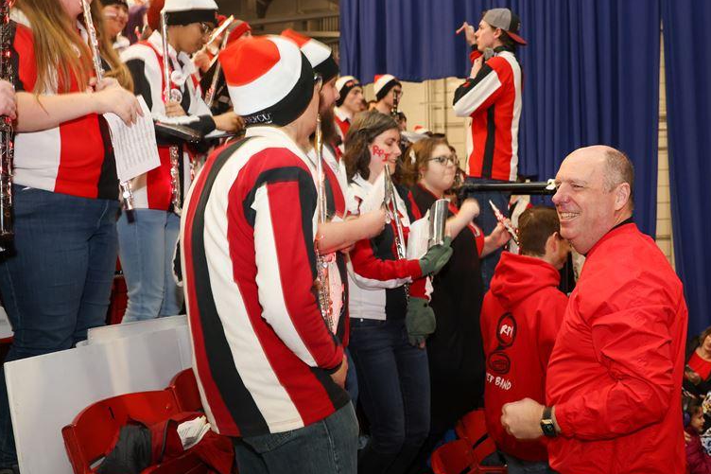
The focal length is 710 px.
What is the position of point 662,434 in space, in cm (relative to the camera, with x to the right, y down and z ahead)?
(79, 51, 179)

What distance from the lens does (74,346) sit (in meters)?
2.38

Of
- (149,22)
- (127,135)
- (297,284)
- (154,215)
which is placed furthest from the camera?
(149,22)

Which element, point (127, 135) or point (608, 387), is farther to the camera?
point (127, 135)

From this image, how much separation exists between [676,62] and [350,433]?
453 centimetres

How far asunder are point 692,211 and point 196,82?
375cm

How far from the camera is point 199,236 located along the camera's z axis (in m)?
1.66

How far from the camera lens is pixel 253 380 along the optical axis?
161cm

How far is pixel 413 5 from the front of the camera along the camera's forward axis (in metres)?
5.68

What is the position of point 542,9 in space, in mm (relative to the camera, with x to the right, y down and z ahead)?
(1426, -1733, 5338)

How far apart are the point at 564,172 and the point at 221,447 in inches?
52.8

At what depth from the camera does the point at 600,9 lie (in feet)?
17.1

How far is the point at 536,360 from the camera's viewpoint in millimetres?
2551

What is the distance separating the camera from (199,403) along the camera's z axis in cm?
265

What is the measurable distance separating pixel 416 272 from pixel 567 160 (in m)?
0.92

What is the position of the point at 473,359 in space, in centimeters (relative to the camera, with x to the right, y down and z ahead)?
(60, 62, 358)

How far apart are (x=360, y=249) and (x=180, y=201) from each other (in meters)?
0.86

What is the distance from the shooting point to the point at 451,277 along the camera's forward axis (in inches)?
139

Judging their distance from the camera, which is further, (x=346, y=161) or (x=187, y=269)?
(x=346, y=161)

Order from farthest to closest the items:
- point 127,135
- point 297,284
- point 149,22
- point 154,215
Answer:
point 149,22
point 154,215
point 127,135
point 297,284

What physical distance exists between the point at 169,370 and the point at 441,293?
1367 millimetres

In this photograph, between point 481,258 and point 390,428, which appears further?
point 481,258

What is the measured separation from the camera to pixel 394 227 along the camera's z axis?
3.09 m
